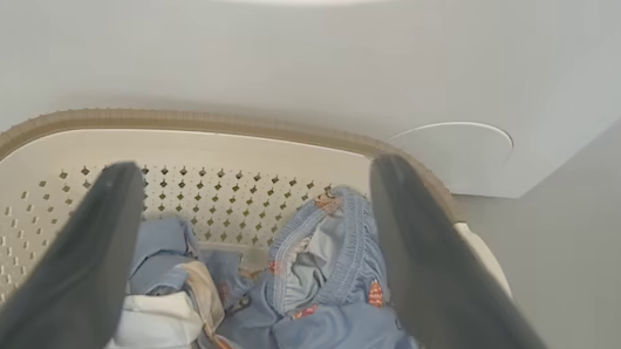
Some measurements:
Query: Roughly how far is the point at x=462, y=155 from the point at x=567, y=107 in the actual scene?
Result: 3.3 inches.
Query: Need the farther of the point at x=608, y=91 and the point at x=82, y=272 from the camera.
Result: The point at x=608, y=91.
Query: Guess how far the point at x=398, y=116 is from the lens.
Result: 15.5 inches.
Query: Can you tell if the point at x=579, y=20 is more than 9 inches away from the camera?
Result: Yep.
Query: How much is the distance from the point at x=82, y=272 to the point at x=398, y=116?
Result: 12.9 inches.
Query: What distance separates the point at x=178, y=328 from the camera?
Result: 12.8 inches.
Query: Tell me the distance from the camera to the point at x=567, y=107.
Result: 15.6 inches.
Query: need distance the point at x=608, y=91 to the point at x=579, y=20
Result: 3.5 inches.
